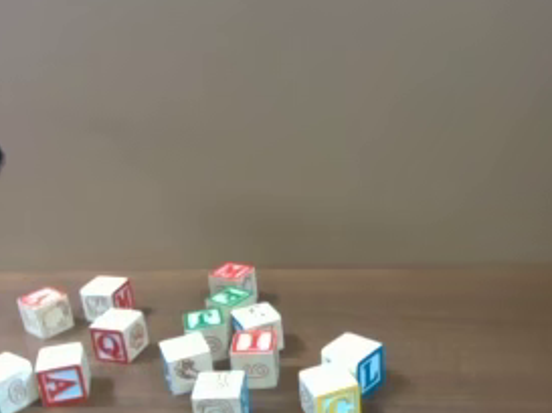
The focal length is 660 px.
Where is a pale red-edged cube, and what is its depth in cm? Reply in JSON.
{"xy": [118, 328], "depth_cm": 48.7}
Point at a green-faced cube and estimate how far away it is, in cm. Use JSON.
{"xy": [205, 322], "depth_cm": 48.4}
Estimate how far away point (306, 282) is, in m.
0.611
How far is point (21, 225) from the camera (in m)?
0.652
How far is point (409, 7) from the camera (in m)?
0.537
